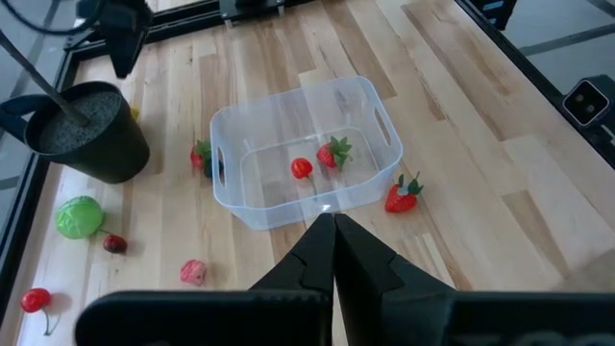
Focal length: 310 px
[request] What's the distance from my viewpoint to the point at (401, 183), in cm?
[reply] 36.5 centimeters
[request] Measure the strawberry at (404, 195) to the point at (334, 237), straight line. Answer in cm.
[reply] 28.0 centimeters
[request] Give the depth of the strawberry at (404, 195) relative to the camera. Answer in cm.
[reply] 34.8 centimeters
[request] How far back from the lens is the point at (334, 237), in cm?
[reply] 8.6 centimeters
